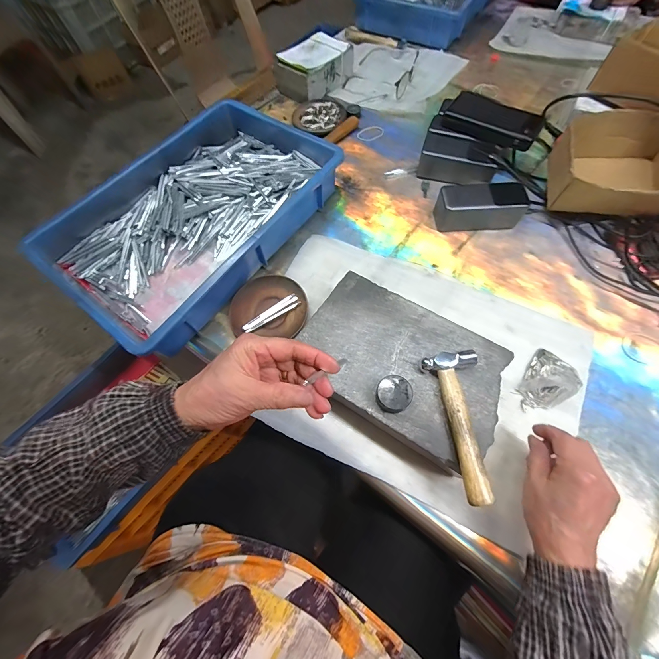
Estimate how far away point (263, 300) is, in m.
0.450
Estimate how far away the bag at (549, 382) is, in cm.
39.4
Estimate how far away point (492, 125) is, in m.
0.518
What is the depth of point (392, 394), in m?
0.326
